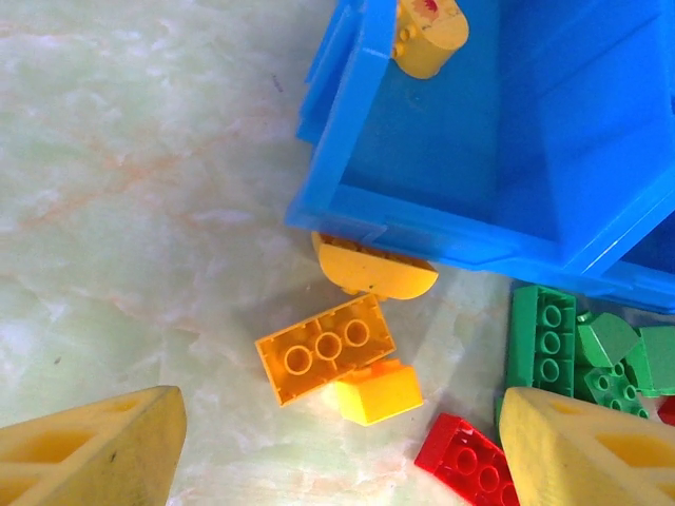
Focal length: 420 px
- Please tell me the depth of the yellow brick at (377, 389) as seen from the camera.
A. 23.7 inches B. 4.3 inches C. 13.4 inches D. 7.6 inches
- D. 7.6 inches
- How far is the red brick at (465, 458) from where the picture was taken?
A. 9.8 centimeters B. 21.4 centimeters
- B. 21.4 centimeters
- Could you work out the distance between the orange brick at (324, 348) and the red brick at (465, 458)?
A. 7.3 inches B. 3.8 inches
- B. 3.8 inches
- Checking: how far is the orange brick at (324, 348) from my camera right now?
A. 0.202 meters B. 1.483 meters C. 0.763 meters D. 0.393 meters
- A. 0.202 meters
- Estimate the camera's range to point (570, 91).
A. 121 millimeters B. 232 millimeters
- B. 232 millimeters
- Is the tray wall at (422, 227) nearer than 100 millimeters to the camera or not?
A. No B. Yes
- A. No
